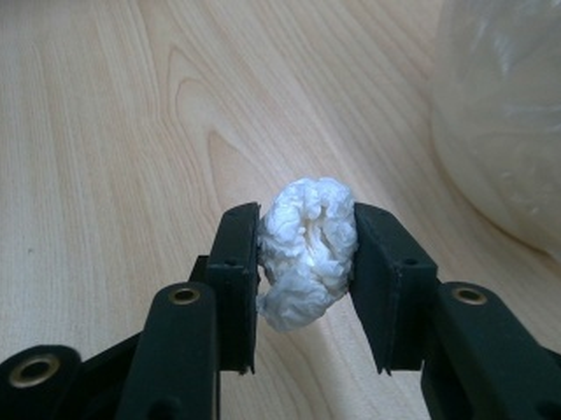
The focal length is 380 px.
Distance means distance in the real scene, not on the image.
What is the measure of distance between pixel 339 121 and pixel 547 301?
0.394 feet

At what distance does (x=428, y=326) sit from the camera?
0.242 ft

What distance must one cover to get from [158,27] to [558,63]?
0.21 metres

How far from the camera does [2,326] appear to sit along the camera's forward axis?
14.6 cm

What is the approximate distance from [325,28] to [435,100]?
0.10 meters

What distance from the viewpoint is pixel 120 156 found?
0.19m

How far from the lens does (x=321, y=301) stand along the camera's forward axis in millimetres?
91

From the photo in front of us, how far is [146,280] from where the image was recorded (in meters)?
0.16

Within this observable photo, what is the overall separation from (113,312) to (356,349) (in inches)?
3.77

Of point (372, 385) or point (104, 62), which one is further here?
point (104, 62)

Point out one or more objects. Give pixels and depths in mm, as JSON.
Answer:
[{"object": "crumpled white paper wad", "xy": [305, 251], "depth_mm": 93}]

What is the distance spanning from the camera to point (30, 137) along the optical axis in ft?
0.63

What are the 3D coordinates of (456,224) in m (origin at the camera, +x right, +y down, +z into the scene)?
(0.077, 0.006, 0.167)

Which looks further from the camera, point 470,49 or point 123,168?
point 123,168

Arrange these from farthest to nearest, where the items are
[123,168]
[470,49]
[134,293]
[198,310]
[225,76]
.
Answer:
[225,76] > [123,168] > [134,293] > [470,49] > [198,310]

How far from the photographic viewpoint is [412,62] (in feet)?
0.71

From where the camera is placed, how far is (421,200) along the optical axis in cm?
17.3

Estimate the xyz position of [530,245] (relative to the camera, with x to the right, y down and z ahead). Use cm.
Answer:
(10.5, 1.5, 16.2)
